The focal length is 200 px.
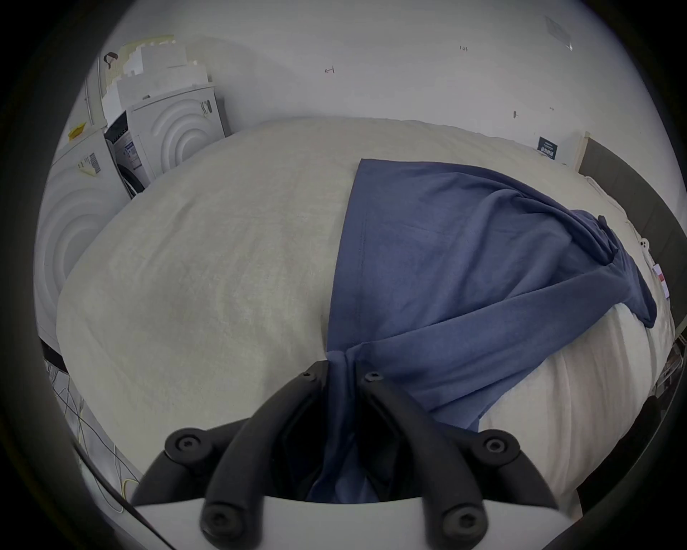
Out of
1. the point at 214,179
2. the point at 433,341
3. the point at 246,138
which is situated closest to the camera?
the point at 433,341

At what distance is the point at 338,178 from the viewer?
249mm

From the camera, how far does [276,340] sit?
0.119 metres

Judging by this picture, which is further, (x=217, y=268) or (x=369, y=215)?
(x=369, y=215)

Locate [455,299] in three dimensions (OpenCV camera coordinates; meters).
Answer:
(0.077, 0.017, 0.126)

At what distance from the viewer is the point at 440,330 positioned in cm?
11.3

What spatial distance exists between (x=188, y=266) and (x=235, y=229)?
6.3 cm

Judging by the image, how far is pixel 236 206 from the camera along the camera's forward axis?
224mm

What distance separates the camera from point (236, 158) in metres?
0.369

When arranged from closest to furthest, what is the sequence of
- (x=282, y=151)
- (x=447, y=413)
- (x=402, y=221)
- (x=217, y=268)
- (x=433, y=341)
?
(x=447, y=413)
(x=433, y=341)
(x=217, y=268)
(x=402, y=221)
(x=282, y=151)

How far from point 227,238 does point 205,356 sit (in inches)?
4.78

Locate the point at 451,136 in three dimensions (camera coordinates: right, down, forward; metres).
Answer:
(0.331, -0.430, 0.476)

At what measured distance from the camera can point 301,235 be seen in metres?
0.179

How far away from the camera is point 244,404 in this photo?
94 mm

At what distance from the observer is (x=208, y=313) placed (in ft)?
0.432

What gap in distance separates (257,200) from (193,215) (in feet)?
0.333

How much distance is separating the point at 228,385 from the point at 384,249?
150 mm

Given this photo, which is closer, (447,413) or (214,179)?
(447,413)

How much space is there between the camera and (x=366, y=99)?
74.3 cm

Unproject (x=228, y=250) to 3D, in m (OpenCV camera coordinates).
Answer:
(-0.111, -0.024, 0.173)

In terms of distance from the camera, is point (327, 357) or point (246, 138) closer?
point (327, 357)
